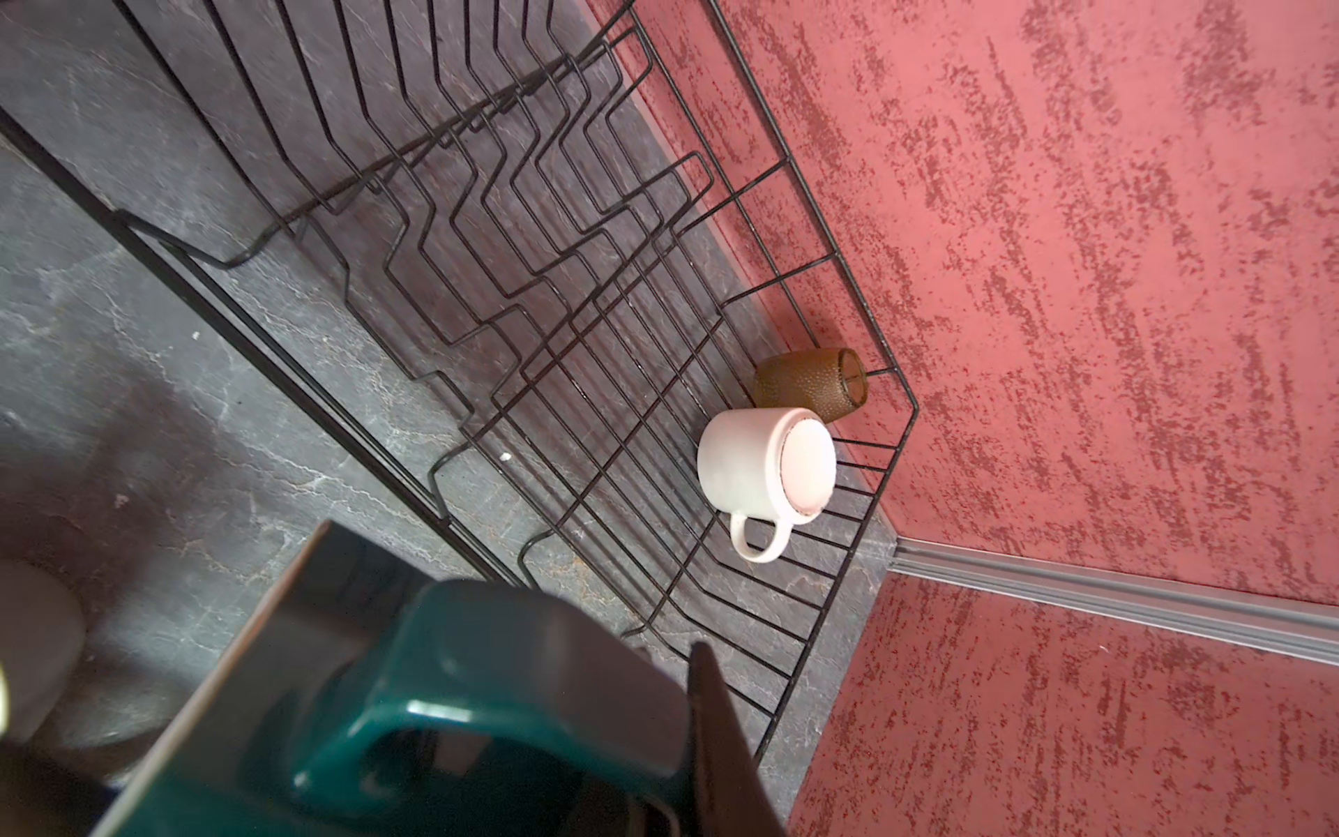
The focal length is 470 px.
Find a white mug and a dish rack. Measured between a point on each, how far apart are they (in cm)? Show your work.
White mug: at (764, 451), depth ≈ 33.9 cm
Dish rack: at (471, 155), depth ≈ 32.5 cm
Offset in the image plane ≈ 28.2 cm
Depth offset = 33.9 − 32.5 = 1.4 cm
Total distance = √(offset in the image plane² + depth offset²) = √(28.2² + 1.4²) = 28.2 cm
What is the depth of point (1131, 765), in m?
0.406
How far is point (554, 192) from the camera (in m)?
0.349
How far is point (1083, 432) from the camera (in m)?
0.401
